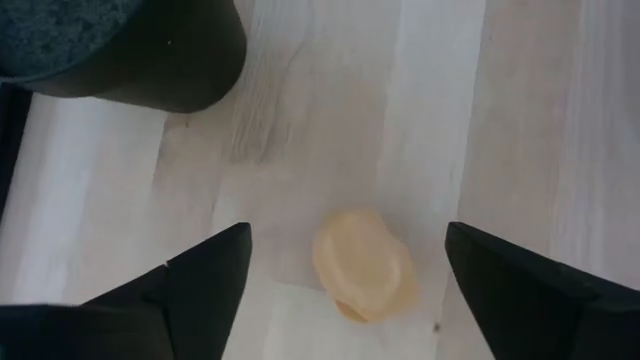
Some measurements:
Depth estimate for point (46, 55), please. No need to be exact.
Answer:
About 13 cm.
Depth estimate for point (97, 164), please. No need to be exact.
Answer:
About 21 cm.
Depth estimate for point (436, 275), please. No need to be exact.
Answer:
About 17 cm.
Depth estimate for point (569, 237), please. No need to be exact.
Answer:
About 16 cm.
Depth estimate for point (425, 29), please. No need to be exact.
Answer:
About 18 cm.
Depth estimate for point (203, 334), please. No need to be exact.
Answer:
About 7 cm.
